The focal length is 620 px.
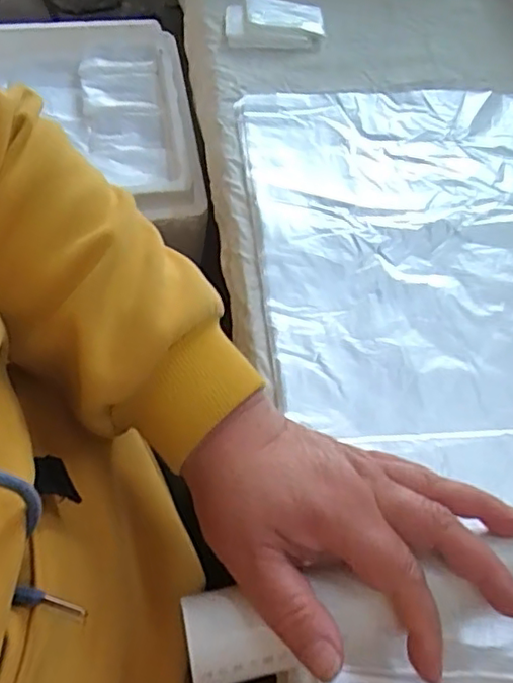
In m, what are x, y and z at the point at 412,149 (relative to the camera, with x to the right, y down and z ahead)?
(0.139, -0.171, 0.536)

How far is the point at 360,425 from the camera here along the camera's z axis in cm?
39.4

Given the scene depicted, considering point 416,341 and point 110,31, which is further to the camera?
point 110,31

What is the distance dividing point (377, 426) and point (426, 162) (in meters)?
0.259

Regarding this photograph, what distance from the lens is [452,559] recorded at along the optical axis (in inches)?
12.00

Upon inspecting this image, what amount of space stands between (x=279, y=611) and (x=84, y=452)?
145 mm

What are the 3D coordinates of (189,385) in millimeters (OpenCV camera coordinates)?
(-34, 21, 315)

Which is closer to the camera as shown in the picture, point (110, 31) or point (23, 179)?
point (23, 179)

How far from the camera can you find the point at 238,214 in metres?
0.486

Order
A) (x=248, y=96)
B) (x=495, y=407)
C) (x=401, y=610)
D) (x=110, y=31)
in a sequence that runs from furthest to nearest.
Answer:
(x=110, y=31) → (x=248, y=96) → (x=495, y=407) → (x=401, y=610)

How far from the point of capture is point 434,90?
57.5 centimetres

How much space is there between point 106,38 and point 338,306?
0.504 meters

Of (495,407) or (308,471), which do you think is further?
(495,407)

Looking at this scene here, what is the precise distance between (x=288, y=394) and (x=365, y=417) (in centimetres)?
5.0

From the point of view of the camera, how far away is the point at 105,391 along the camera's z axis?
1.023 feet

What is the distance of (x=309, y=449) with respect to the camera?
323mm

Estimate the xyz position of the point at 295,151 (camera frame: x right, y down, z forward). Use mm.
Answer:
(35, -168, 530)

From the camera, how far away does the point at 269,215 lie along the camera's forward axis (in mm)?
479

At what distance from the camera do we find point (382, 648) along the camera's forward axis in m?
0.322

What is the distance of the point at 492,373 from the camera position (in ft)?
1.382

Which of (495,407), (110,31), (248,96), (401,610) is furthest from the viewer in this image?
(110,31)

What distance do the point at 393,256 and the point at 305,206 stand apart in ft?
0.265

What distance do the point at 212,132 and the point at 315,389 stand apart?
289 millimetres
